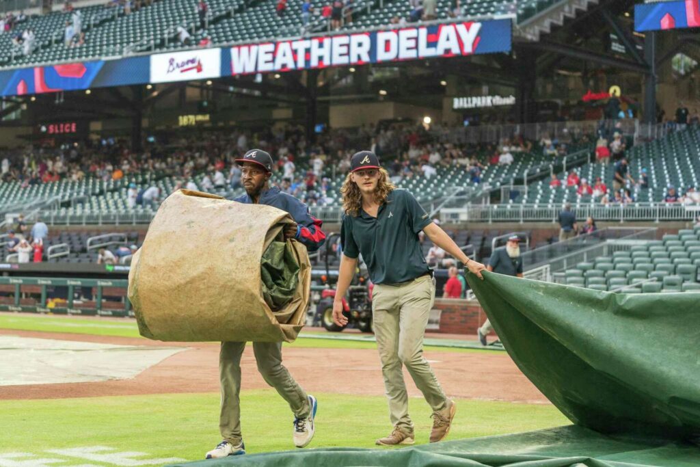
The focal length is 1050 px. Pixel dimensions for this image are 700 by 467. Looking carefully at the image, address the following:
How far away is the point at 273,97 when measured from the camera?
44.2 m

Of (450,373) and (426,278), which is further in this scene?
(450,373)

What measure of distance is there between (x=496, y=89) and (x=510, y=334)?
33.8m

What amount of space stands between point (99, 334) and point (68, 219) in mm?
16793

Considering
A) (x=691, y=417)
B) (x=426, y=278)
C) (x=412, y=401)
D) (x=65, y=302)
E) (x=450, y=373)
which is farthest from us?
(x=65, y=302)

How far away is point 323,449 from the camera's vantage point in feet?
18.6

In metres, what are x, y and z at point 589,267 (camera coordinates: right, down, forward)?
(5.14, 0.72, 22.58)

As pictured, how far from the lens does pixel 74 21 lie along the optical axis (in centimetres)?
4344

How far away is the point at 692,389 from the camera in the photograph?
601 centimetres

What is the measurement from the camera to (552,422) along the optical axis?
8250 mm

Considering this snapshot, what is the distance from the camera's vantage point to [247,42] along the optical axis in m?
34.7

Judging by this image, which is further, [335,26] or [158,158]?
[158,158]

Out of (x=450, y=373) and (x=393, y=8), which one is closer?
(x=450, y=373)

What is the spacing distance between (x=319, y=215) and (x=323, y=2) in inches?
405

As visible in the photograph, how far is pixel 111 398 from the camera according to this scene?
10203mm

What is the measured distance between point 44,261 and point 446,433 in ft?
91.7

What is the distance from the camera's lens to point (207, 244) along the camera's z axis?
6434 mm

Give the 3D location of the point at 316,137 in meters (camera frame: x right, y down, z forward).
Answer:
(-1.33, -3.77, 41.50)

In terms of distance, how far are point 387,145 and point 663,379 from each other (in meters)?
32.3

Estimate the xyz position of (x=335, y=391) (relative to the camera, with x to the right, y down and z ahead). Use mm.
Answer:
(-147, 1659, 11055)

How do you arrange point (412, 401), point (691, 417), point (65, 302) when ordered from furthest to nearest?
1. point (65, 302)
2. point (412, 401)
3. point (691, 417)

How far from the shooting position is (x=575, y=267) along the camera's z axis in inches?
901

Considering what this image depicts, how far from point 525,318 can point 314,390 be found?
15.7ft
